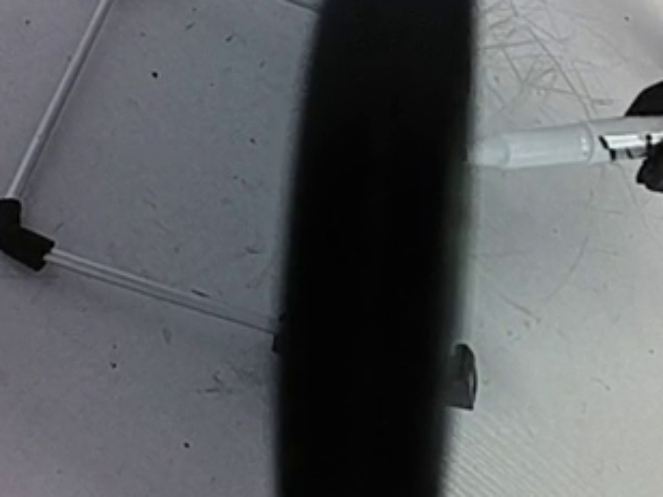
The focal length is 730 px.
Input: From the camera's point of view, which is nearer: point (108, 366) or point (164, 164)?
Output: point (108, 366)
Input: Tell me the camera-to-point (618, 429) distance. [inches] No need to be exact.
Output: 12
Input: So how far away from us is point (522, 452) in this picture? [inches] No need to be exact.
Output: 11
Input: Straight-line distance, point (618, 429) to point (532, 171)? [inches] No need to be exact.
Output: 5
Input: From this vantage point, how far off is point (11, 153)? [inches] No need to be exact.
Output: 9
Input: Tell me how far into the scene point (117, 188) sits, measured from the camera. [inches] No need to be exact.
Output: 10
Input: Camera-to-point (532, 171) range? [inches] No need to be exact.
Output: 14
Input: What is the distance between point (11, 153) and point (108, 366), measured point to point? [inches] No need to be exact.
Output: 3
